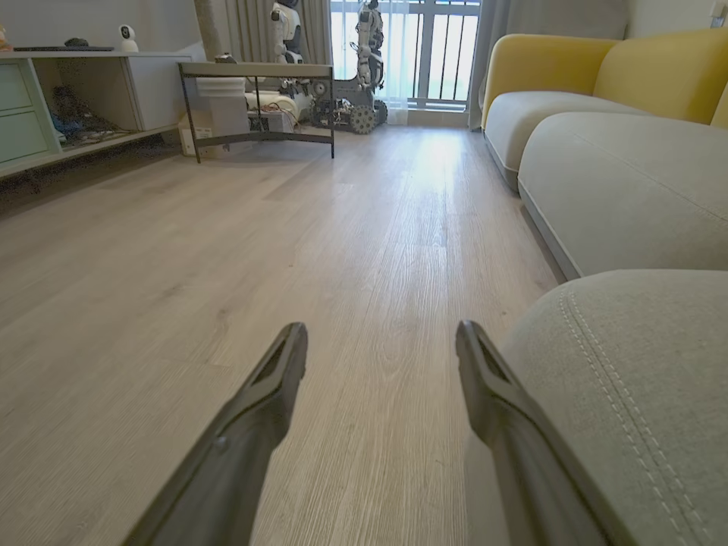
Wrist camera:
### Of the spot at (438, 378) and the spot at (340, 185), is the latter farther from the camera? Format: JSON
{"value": true}

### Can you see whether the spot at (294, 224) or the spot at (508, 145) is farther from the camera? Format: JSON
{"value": "spot at (508, 145)"}

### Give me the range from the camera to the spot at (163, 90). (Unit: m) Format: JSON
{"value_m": 1.89}

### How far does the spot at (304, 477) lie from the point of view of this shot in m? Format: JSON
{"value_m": 0.50}

